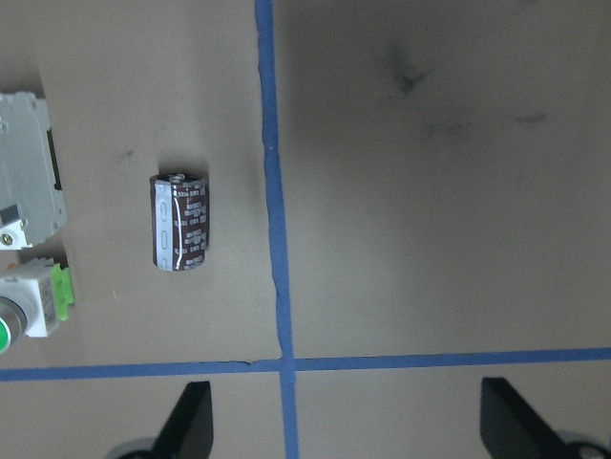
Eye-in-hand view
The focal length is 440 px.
I need the width of the capacitor seen at x=179, y=195.
(1) 1.4 centimeters
(2) 14.2 centimeters
(3) 6.5 centimeters
(4) 3.0 centimeters
Answer: 4
Estimate how far from the lens the capacitor seen at x=179, y=195 is.
(1) 34.6 centimeters
(2) 50.0 centimeters
(3) 23.9 centimeters
Answer: 3
Longest visible extent of the capacitor seen at x=179, y=195?
(1) 5.5 centimeters
(2) 3.8 centimeters
(3) 2.6 centimeters
Answer: 1
